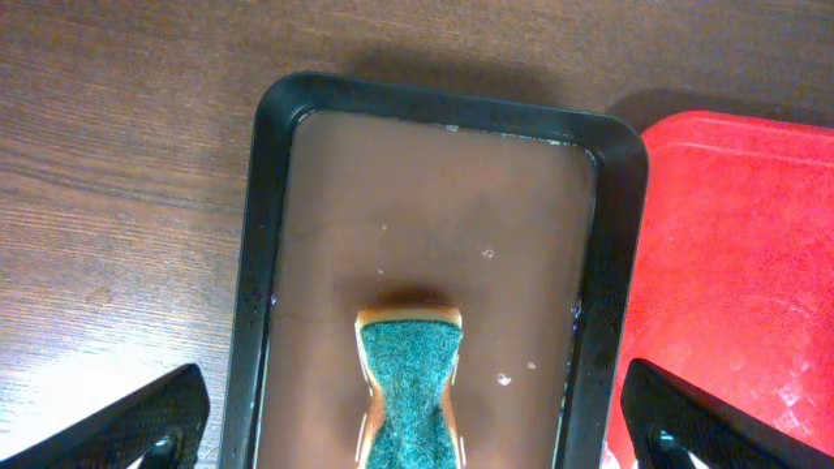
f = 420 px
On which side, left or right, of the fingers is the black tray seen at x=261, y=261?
The answer is left.

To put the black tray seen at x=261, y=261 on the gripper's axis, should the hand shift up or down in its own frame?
Move down.

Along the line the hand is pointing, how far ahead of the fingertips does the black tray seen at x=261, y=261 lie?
It's 11.6 cm.

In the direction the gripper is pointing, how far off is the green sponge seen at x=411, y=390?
About 8.5 cm, forward only.

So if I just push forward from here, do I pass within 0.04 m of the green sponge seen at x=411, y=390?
No

